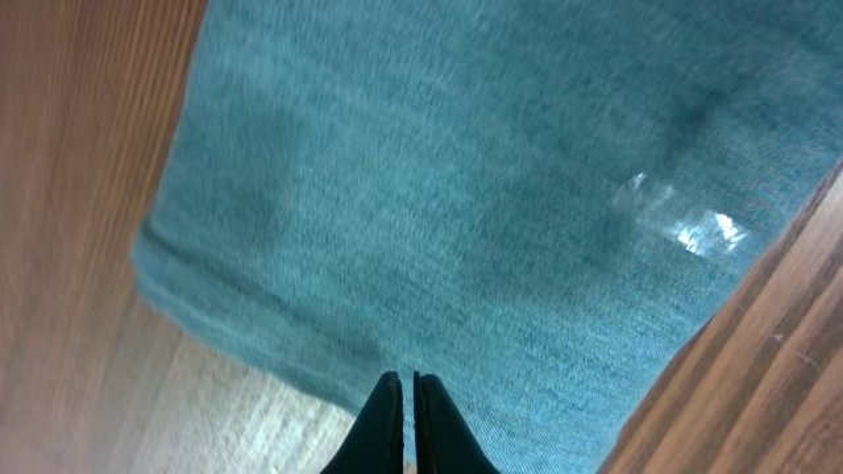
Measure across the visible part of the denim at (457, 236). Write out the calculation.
Physical span ~ 18.9 cm
Edges: (137, 236), (776, 236)
Apparent span = 776 - 137 = 639 px
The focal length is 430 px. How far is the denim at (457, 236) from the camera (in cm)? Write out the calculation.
Distance from the camera = focal length * physical span / apparent span = 430 * 18.9 / 639 = 12.7 cm
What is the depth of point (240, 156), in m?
0.126
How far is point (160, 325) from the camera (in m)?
0.192
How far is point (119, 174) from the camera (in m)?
0.183
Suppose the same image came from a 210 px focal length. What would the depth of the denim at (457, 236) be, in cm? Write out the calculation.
Distance from the camera = focal length * physical span / apparent span = 210 * 18.9 / 639 = 6.2 cm
